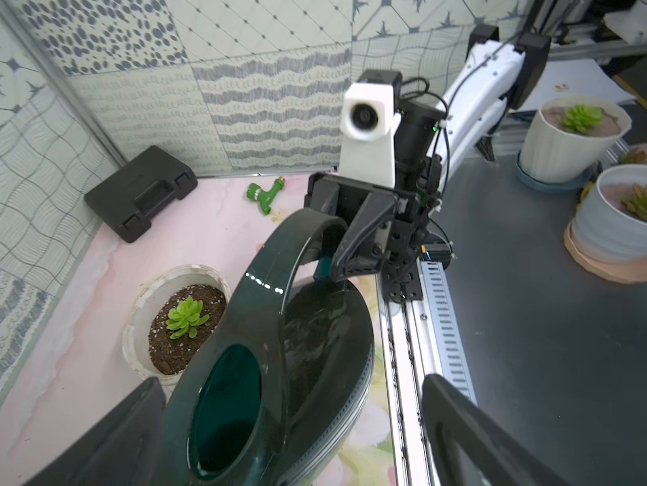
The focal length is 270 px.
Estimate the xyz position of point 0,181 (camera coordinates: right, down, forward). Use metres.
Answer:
(-0.646, -0.114, 0.472)

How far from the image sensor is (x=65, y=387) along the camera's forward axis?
18.43 inches

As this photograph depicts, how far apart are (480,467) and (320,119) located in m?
0.710

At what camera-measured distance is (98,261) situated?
61.0 cm

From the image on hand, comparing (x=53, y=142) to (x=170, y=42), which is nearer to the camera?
(x=170, y=42)

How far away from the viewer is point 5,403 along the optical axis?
45.4cm

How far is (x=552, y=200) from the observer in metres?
0.644

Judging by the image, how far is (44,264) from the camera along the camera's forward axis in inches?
21.93

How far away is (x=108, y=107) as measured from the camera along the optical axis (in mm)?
646

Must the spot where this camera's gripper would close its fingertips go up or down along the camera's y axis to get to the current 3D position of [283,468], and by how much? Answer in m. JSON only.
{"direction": "down", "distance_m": 0.055}

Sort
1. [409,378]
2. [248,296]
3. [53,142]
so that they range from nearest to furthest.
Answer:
[248,296], [409,378], [53,142]

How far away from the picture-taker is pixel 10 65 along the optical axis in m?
0.487

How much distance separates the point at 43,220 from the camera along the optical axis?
1.823 feet

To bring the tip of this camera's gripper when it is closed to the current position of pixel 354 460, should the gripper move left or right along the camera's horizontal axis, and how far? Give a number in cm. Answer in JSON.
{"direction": "right", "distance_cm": 5.4}

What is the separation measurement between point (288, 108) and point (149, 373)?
23.21 inches

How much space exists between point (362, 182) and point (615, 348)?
1.715 feet

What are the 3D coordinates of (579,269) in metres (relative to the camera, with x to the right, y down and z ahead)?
(0.463, 0.045, 0.556)

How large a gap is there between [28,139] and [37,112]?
0.066 m

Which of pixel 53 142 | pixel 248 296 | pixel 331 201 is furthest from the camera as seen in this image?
pixel 53 142

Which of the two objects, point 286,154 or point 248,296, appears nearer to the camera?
point 248,296

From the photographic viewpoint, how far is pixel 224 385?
147 mm

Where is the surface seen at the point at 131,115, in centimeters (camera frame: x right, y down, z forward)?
(-51.2, -31.8, 66.6)

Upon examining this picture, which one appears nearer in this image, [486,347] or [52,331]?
[486,347]

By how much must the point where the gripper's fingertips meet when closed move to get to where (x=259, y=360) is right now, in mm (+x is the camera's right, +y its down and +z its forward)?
(-22, 7, 41)

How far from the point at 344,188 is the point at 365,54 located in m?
0.476

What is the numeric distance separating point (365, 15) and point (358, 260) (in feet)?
1.681

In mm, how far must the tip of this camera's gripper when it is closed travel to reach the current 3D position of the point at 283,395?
43
